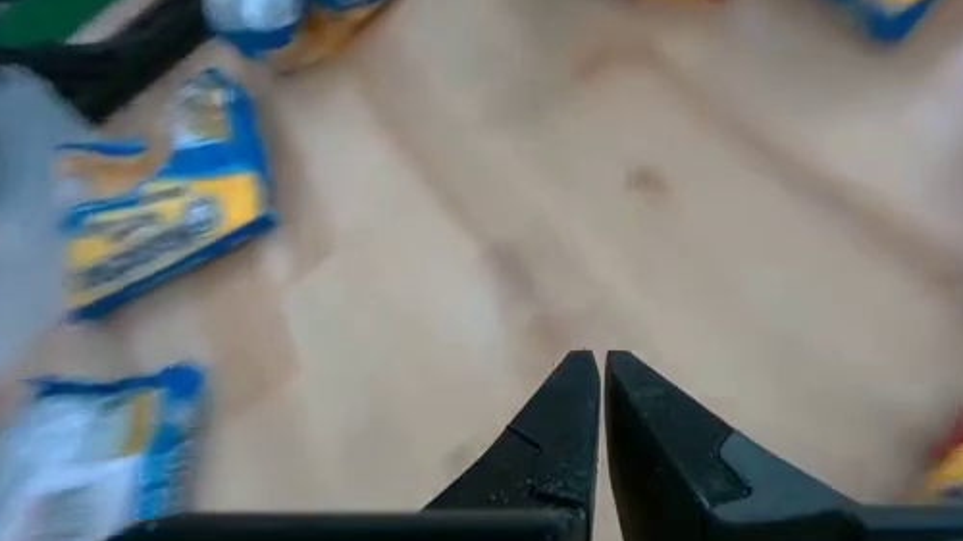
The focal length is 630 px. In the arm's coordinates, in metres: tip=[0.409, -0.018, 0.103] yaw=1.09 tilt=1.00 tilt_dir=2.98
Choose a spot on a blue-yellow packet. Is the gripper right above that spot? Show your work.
Blue-yellow packet: pixel (176, 205)
Spot straight below the gripper: (737, 506)
Gap right in the picture ≈ -0.252 m
Gap up in the picture ≈ 0.161 m
Picture right, in the arm's axes = (cos(yaw), sin(yaw)) = (cos(1.09), sin(1.09)) = (0.462, 0.887)
Picture up, in the arm's axes = (-sin(yaw), cos(yaw)) = (-0.887, 0.462)
Move = gap right * picture right + gap up * picture up = -0.252 * (0.462, 0.887) + 0.161 * (-0.887, 0.462) = (-0.259, -0.149) m
Goal = tip + move = (0.409, -0.018) + (-0.259, -0.149) = (0.150, -0.167) m
Distance to move = sqrt((-0.259)^2 + (-0.149)^2) = 0.299 m
Lined up (within 0.02 m)? 0.299 >= 0.02, so no
